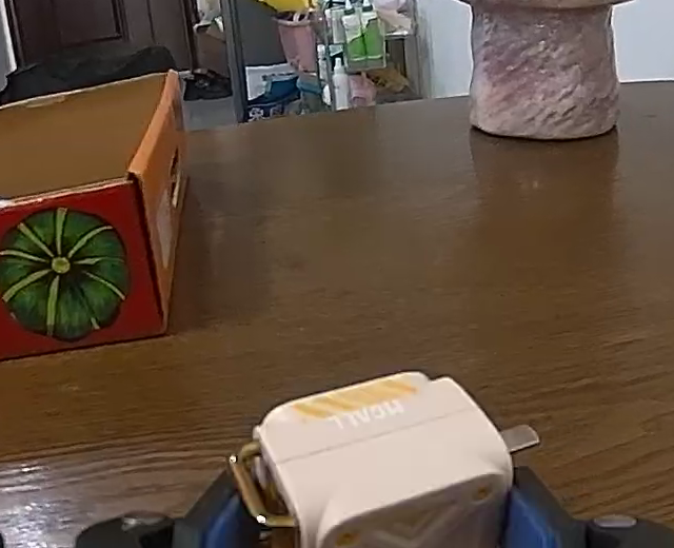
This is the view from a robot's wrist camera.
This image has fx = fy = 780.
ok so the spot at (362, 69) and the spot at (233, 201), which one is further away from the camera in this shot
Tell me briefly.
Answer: Farther: the spot at (362, 69)
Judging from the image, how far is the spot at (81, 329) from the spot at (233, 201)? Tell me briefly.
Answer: Just about 6.5 inches.
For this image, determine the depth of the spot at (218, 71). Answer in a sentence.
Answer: Its depth is about 162.1 inches.
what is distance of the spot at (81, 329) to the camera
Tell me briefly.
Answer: 12.7 inches from the camera.
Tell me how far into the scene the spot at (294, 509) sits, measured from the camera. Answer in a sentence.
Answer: The spot at (294, 509) sits about 4.7 inches away.
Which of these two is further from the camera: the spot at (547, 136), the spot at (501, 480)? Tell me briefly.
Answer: The spot at (547, 136), I'd say.
